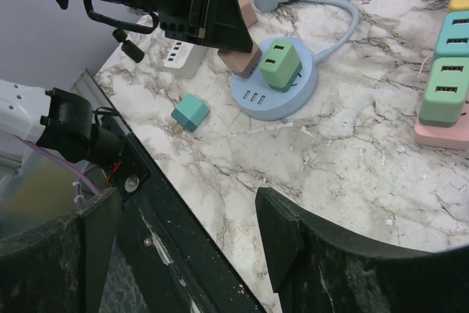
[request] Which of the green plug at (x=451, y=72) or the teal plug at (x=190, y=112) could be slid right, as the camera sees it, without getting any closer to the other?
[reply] the green plug
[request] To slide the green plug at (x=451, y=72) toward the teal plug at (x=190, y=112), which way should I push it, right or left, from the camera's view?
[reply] left
